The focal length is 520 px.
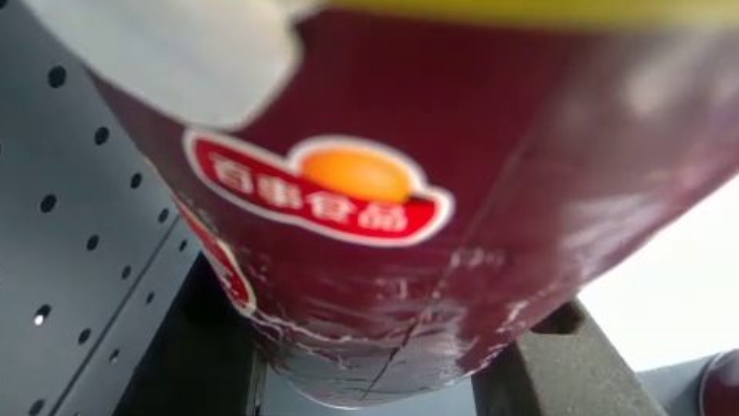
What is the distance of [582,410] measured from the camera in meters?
0.075

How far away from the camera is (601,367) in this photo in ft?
0.268

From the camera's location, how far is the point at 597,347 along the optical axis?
0.085m

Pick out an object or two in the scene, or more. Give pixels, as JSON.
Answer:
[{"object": "can", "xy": [445, 229]}]

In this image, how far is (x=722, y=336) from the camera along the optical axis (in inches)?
9.42

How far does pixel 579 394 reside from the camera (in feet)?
0.253

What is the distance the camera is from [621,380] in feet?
0.262
